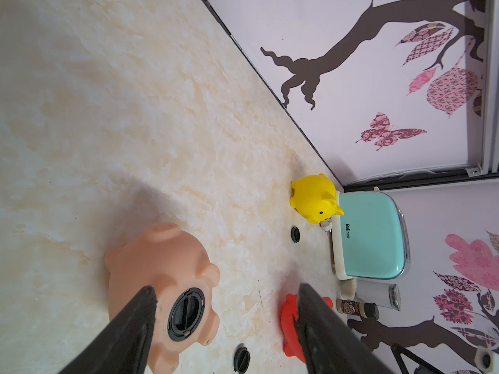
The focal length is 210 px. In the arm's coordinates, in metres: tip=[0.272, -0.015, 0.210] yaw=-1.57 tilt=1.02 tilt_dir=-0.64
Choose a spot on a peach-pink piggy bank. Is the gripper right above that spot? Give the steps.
Peach-pink piggy bank: pixel (162, 268)
Going straight down, the gripper lands at: (120, 271)
Gap right in the image ≈ 0.024 m
Gap up in the image ≈ 0.003 m
Image right, in the arm's axes = (cos(yaw), sin(yaw)) = (cos(-1.57), sin(-1.57)) = (0.001, -1.000)
Image up, in the arm's axes = (-sin(yaw), cos(yaw)) = (1.000, 0.001)
Move = gap right × image right + gap up × image up = 0.024 × (0.001, -1.000) + 0.003 × (1.000, 0.001) = (0.003, -0.024) m
Target = tip + move = (0.272, -0.015) + (0.003, -0.024) = (0.275, -0.039) m
Distance to move = √(0.003² + (-0.024)²) = 0.024 m
Lined up (within 0.02 m)? 0.024 ≥ 0.02, so no
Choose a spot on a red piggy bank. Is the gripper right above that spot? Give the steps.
Red piggy bank: pixel (288, 323)
Going straight down, the gripper lands at: (120, 271)
Gap right in the image ≈ 0.357 m
Gap up in the image ≈ -0.124 m
Image right, in the arm's axes = (cos(yaw), sin(yaw)) = (cos(-1.57), sin(-1.57)) = (0.001, -1.000)
Image up, in the arm's axes = (-sin(yaw), cos(yaw)) = (1.000, 0.001)
Move = gap right × image right + gap up × image up = 0.357 × (0.001, -1.000) + (-0.124) × (1.000, 0.001) = (-0.124, -0.357) m
Target = tip + move = (0.272, -0.015) + (-0.124, -0.357) = (0.148, -0.372) m
Distance to move = √((-0.124)² + (-0.357)²) = 0.378 m
Lined up (within 0.02 m)? 0.378 ≥ 0.02, so no
